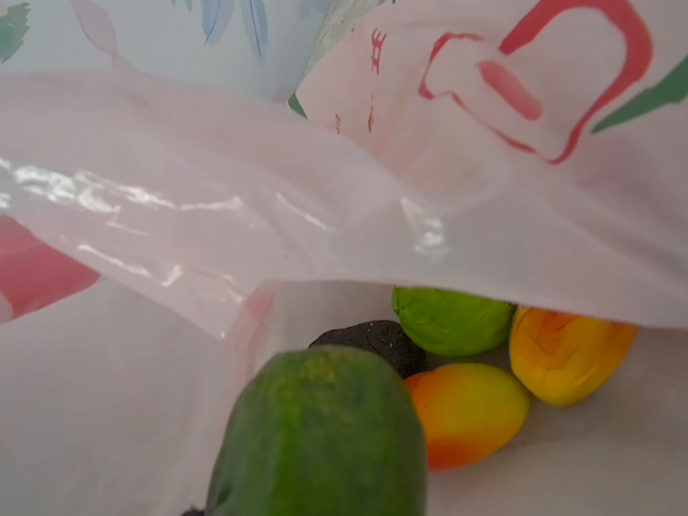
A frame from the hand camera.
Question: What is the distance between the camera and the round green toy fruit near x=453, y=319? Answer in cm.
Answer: Relative to the camera, the round green toy fruit near x=453, y=319 sits at a depth of 24.2 centimeters.

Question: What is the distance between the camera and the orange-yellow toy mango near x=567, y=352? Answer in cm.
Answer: Relative to the camera, the orange-yellow toy mango near x=567, y=352 sits at a depth of 21.5 centimeters.

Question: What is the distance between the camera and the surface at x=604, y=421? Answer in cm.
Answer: Relative to the camera, the surface at x=604, y=421 sits at a depth of 23.0 centimeters.

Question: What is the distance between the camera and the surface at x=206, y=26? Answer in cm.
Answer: Relative to the camera, the surface at x=206, y=26 sits at a depth of 51.7 centimeters.

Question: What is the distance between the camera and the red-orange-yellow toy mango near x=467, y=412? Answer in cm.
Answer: Relative to the camera, the red-orange-yellow toy mango near x=467, y=412 sits at a depth of 23.6 centimeters.

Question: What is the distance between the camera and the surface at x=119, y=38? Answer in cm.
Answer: Relative to the camera, the surface at x=119, y=38 sits at a depth of 46.1 centimeters.

